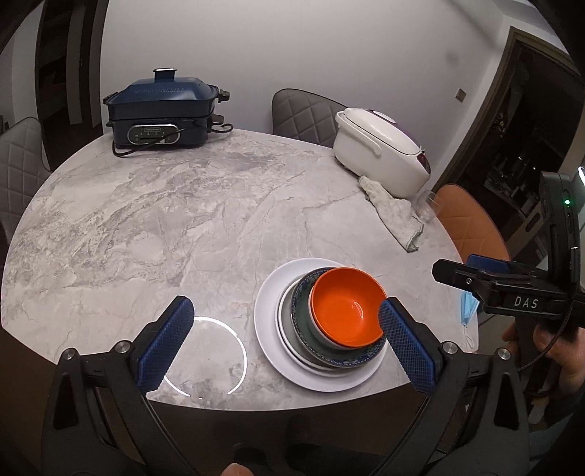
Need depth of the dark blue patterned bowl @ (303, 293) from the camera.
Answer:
285 millimeters.
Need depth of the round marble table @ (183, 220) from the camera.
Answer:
402 millimeters.
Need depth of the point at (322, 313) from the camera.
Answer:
288 millimeters.
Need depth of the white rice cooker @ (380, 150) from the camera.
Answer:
560 millimeters.
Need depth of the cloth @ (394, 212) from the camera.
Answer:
580 millimeters.
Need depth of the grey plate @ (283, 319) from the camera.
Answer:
283 millimeters.
